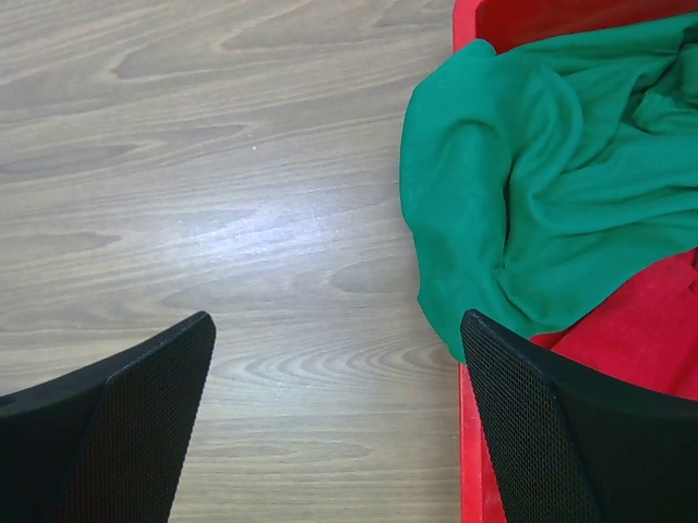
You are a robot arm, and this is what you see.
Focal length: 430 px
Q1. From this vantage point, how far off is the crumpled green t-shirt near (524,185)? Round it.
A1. About 26 centimetres.

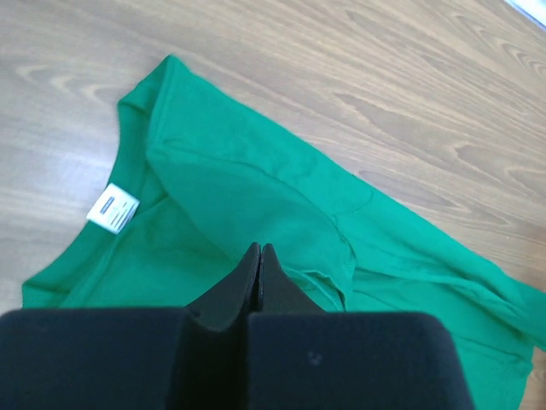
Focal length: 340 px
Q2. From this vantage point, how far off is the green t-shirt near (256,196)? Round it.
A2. About 31 centimetres.

